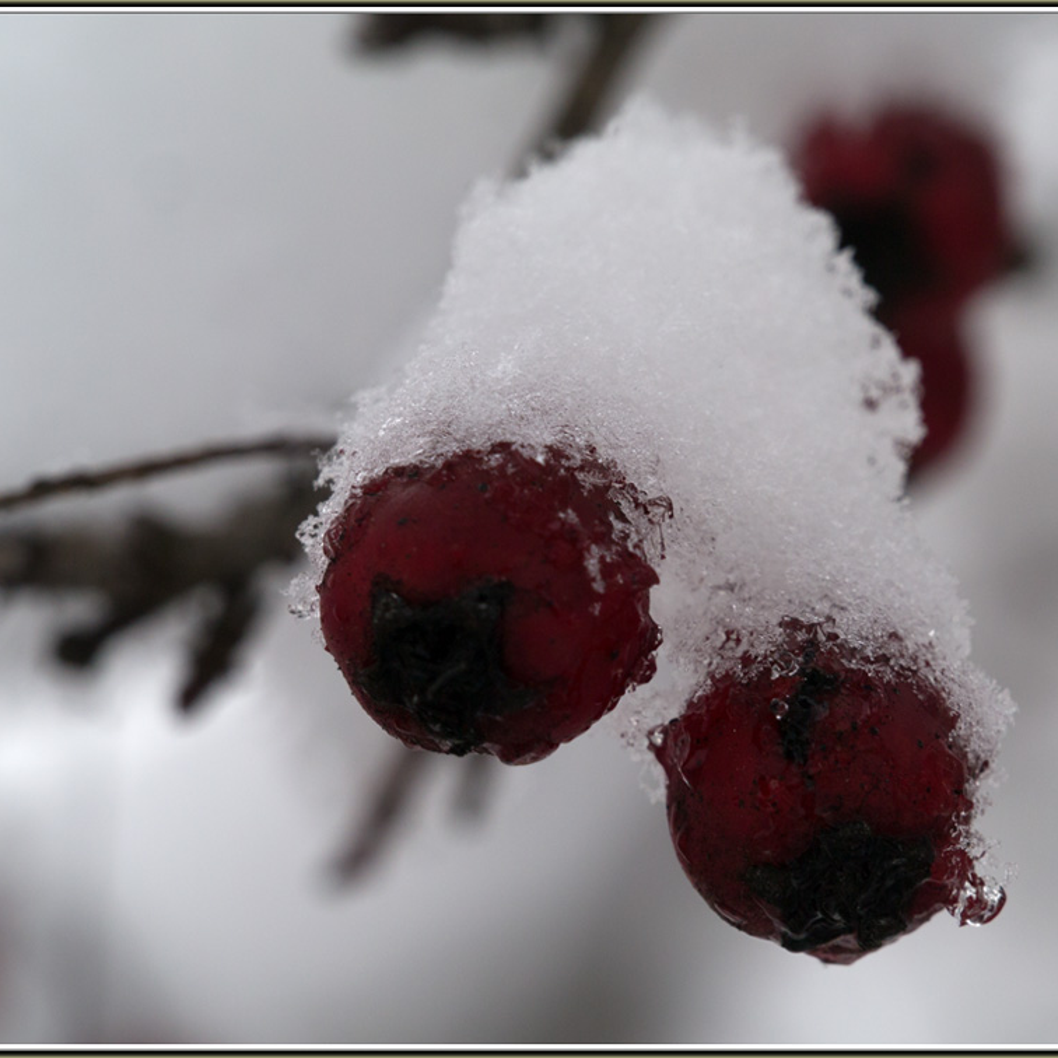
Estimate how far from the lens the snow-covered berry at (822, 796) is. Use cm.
3.9
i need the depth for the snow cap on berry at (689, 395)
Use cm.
4.2
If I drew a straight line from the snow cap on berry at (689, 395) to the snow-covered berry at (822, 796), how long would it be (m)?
0.013
